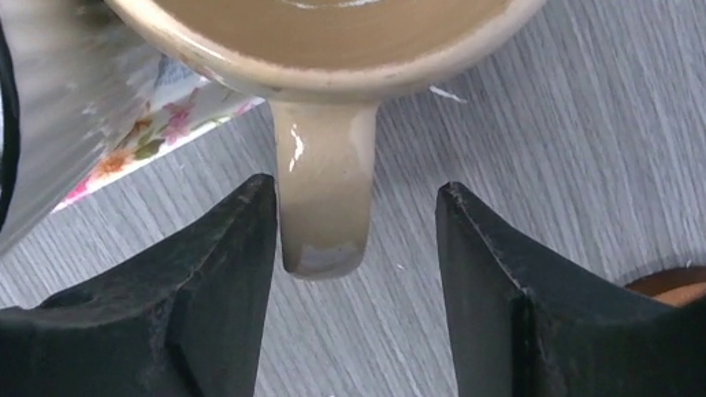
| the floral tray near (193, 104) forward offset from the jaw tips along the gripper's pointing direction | 3 cm. |
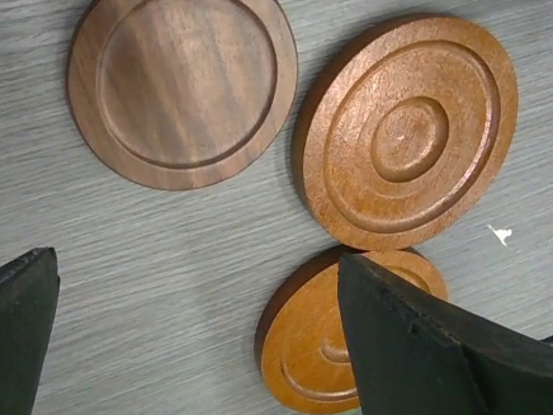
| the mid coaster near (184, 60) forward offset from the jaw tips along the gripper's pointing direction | 9 cm. |
